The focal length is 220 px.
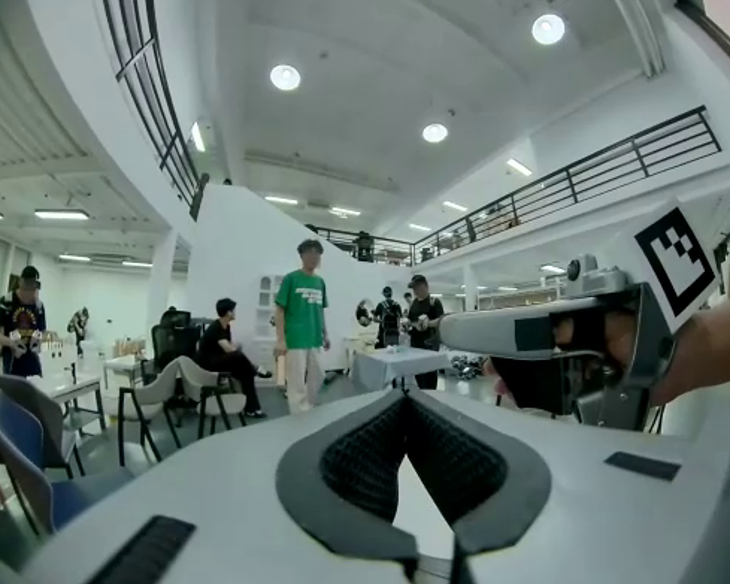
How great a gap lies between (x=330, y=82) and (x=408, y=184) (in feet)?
14.637

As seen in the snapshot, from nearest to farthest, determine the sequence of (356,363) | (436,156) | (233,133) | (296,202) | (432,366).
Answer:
(432,366), (356,363), (233,133), (436,156), (296,202)

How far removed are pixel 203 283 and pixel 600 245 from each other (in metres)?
8.260

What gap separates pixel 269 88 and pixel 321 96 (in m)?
1.281

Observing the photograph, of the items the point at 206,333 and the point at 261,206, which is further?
the point at 261,206

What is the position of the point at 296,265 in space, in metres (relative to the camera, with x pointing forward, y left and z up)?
(4.689, 1.431, 0.547)

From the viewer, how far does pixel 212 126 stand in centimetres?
419.2

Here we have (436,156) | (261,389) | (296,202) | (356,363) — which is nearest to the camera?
(356,363)

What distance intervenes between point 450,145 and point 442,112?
1167mm

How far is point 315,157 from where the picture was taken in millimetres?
6779

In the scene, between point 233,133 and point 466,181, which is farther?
point 466,181

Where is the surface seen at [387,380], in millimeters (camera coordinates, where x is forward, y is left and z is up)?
(1985, -187, -800)

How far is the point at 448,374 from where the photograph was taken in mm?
4430

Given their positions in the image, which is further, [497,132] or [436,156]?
[436,156]

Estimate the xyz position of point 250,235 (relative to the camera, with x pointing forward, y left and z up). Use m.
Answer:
(4.466, 2.390, 1.133)

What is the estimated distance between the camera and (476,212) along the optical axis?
5578mm

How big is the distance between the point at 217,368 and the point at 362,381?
1.674 meters

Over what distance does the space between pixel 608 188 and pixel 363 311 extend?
575.4 cm

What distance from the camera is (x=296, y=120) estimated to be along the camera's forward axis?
17.205 feet

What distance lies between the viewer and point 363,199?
9.059m

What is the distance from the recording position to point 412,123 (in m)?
5.077

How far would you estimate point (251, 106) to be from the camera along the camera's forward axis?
15.248 feet

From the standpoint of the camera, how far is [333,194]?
29.064ft
